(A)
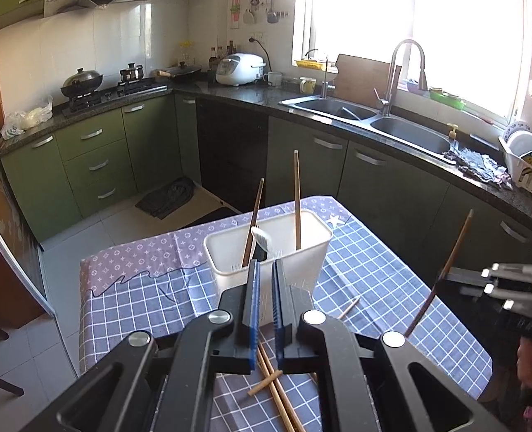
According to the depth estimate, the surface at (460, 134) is 91.0 cm from the camera.
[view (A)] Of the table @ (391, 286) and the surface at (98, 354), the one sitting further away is the table @ (391, 286).
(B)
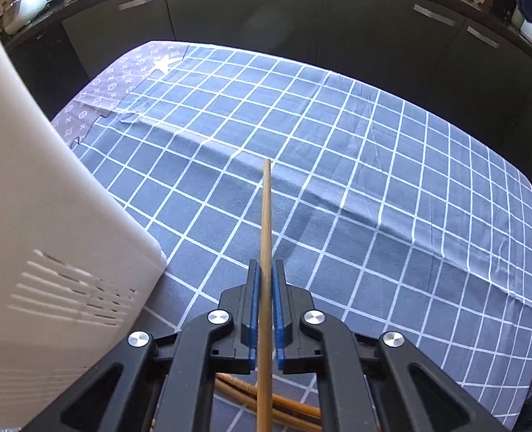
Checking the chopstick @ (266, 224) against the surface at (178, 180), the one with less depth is the chopstick @ (266, 224).
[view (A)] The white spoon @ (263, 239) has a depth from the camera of 29.2 cm.
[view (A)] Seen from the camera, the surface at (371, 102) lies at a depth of 116.9 cm.
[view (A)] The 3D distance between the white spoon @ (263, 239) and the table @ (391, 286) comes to 28.9 cm.
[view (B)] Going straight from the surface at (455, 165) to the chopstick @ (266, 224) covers 18.3 cm.
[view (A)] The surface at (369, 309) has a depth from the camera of 38.5 cm.
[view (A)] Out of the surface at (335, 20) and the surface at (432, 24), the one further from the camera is the surface at (335, 20).
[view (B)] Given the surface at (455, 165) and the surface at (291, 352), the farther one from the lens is the surface at (455, 165).
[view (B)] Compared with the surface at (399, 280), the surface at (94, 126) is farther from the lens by 6.5 cm.
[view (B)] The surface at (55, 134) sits 5.2 cm from the camera.
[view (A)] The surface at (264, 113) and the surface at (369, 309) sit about 97.5 cm from each other.
